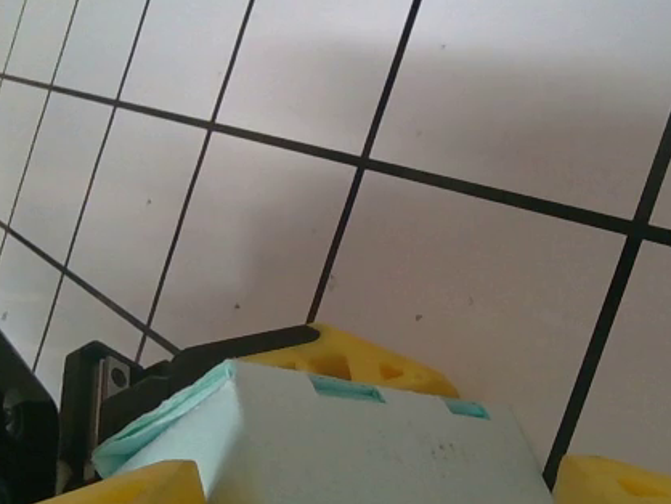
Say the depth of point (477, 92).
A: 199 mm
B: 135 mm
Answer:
A: 199 mm
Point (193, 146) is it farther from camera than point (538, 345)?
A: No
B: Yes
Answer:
B: Yes
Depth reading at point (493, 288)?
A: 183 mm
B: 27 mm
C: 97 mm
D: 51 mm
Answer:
A: 183 mm
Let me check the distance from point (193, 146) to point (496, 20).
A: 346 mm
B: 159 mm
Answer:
B: 159 mm
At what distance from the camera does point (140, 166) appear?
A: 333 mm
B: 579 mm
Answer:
A: 333 mm
